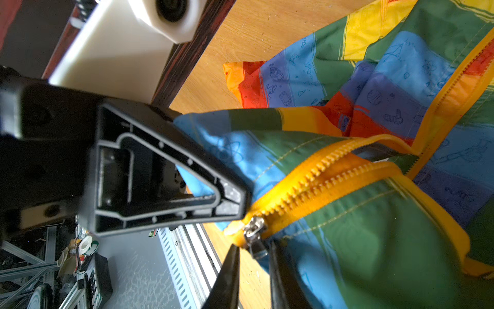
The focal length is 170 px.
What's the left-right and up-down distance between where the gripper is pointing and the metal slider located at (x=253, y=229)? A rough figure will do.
Right 0 centimetres and up 2 centimetres.
